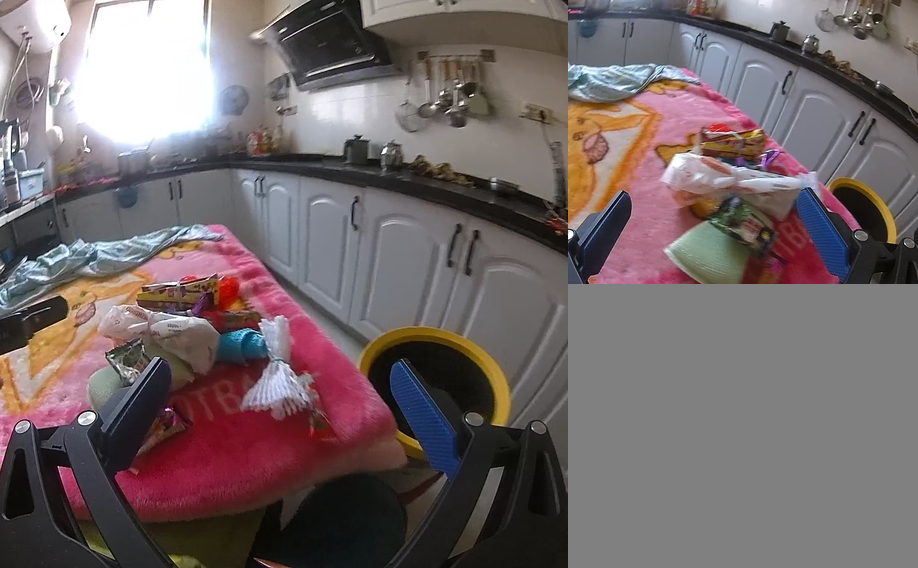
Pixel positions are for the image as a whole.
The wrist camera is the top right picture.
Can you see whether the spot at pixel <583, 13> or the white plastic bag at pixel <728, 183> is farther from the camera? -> spot at pixel <583, 13>
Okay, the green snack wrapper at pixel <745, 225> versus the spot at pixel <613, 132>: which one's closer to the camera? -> green snack wrapper at pixel <745, 225>
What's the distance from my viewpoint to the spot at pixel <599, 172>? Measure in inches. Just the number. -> 9.5
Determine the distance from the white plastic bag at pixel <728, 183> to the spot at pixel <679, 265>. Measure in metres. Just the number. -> 0.115
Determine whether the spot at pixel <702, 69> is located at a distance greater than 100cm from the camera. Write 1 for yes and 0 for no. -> 1
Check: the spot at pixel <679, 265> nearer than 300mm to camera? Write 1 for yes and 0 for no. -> 1
